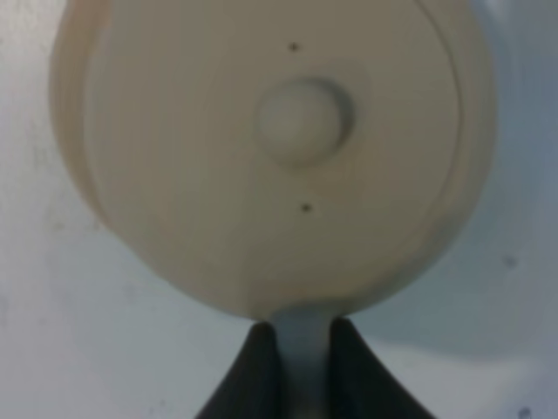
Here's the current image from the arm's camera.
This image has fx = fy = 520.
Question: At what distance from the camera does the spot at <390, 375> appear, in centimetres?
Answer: Approx. 8.9 cm.

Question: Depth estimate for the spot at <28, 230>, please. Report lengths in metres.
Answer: Approx. 0.170 m.

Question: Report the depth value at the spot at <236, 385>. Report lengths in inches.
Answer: Approx. 3.5 in.

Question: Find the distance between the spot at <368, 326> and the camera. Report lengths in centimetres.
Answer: Approx. 18.5 cm.

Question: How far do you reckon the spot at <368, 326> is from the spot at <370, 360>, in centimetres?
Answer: Approx. 9.1 cm.

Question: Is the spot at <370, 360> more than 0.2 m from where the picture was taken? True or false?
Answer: False.

